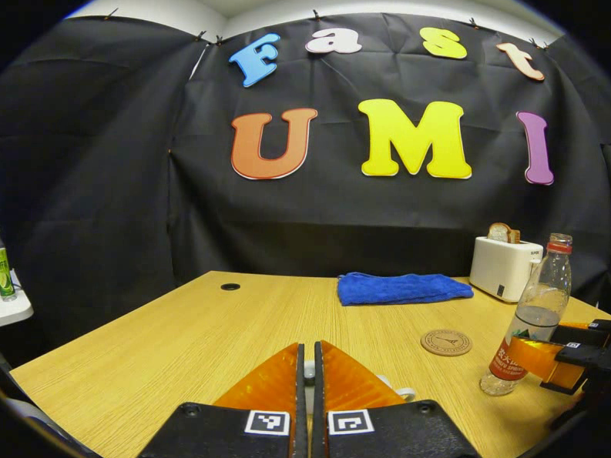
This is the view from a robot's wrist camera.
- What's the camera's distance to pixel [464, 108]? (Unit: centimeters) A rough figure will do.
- 62 centimeters.
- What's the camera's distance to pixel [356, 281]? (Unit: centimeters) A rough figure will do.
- 63 centimeters.
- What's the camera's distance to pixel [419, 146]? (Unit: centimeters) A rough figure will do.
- 67 centimeters.
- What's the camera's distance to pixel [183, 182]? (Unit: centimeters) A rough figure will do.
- 86 centimeters.
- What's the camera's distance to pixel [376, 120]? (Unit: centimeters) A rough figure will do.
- 71 centimeters.
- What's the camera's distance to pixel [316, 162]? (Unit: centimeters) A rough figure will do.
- 76 centimeters.
